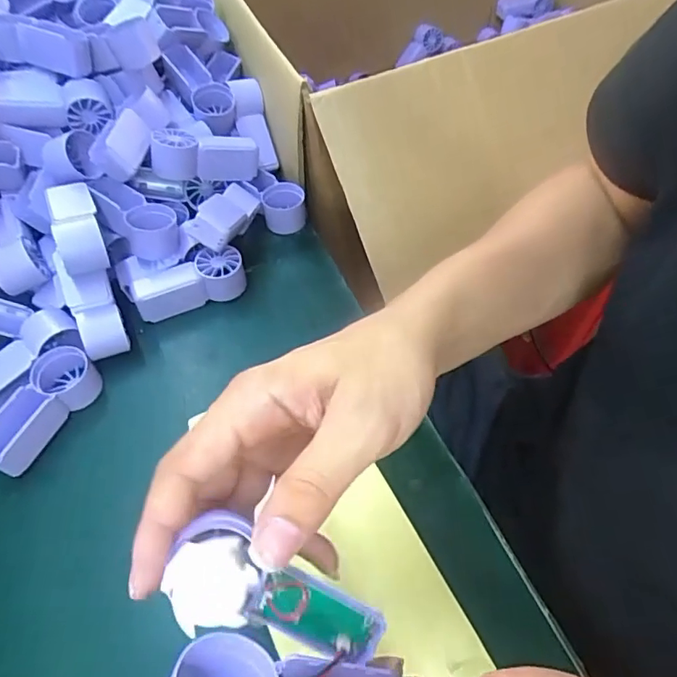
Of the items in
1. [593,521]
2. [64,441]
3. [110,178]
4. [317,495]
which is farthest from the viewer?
[110,178]

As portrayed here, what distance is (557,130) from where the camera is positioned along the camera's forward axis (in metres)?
0.490

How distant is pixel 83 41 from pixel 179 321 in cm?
26.0

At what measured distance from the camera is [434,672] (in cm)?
29.7

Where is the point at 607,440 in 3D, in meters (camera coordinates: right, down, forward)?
(0.165, 0.062, 0.316)

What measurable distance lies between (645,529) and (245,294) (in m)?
0.340

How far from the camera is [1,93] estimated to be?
1.447 feet

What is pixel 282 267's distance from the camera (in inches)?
18.66

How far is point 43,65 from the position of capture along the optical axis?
1.502 ft

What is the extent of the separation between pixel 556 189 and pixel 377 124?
163 mm

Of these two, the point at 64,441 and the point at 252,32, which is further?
the point at 252,32

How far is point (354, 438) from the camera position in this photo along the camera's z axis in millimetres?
196

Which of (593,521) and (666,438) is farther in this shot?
(593,521)

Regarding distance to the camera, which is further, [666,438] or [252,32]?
[252,32]

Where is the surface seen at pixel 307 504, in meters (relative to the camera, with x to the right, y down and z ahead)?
(-0.011, 0.061, 0.191)

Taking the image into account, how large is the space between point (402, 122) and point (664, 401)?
1.005 ft

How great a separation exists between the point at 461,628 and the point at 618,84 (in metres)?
0.343

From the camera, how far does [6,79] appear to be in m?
0.457

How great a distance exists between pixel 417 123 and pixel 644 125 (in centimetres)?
20.7

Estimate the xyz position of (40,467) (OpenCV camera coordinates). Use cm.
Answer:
(-20.9, 9.0, 36.8)

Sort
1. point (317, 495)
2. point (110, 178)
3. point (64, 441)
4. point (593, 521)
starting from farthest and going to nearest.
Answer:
point (110, 178), point (64, 441), point (593, 521), point (317, 495)

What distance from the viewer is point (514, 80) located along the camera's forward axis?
1.491 feet

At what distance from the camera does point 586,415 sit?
0.337m
